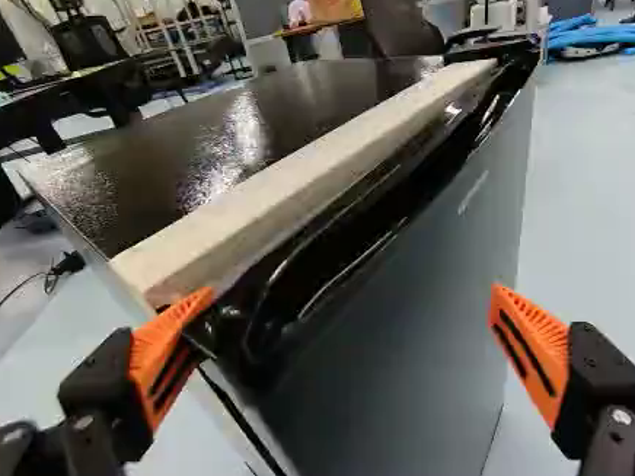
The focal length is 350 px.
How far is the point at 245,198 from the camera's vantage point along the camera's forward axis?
22.7 cm

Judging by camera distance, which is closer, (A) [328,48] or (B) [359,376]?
(B) [359,376]

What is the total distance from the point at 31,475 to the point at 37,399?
56.85 inches

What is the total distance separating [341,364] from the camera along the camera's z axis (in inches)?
7.47

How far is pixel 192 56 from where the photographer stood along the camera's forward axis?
5.213m

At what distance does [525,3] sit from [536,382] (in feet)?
10.852

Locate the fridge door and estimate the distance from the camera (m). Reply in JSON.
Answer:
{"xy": [412, 322], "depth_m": 0.248}

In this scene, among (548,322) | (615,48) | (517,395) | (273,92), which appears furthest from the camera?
(615,48)

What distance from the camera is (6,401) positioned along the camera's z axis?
1256 mm

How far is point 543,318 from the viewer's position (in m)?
0.143

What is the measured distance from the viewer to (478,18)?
8.270ft

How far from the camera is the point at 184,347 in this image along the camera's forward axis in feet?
0.521

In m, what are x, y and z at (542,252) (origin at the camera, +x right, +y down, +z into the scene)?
(0.793, 0.053, 1.155)

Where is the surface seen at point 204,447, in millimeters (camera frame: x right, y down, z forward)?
(-281, 530, 941)

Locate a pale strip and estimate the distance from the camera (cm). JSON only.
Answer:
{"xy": [296, 185], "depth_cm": 22.3}

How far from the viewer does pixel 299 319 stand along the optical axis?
0.517 ft

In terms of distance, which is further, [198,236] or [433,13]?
[433,13]

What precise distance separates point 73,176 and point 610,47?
4.068m

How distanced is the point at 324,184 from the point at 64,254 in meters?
2.246
